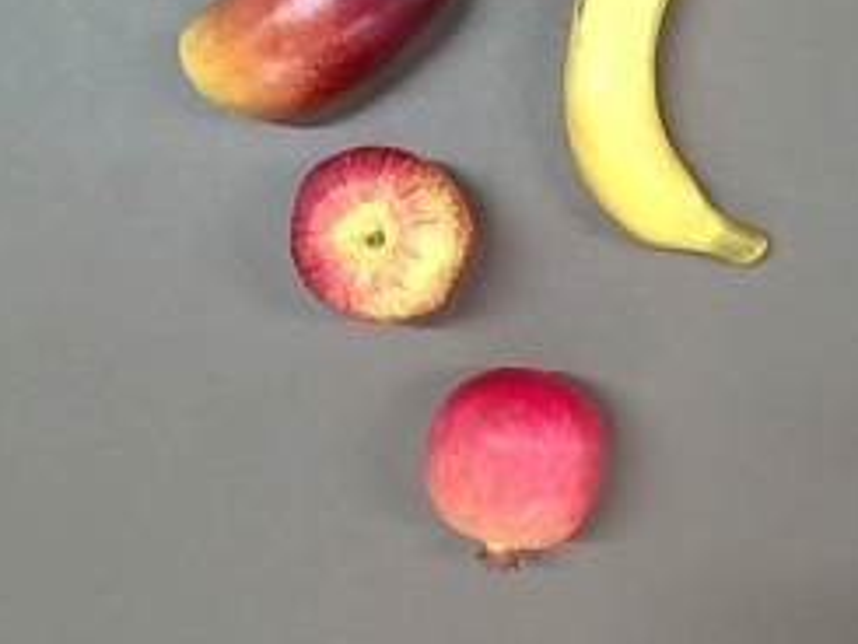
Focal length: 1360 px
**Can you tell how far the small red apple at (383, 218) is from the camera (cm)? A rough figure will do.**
55 cm

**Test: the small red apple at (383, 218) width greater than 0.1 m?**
no

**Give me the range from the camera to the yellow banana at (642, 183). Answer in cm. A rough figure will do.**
57 cm

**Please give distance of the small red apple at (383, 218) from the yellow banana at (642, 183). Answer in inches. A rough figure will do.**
4 in

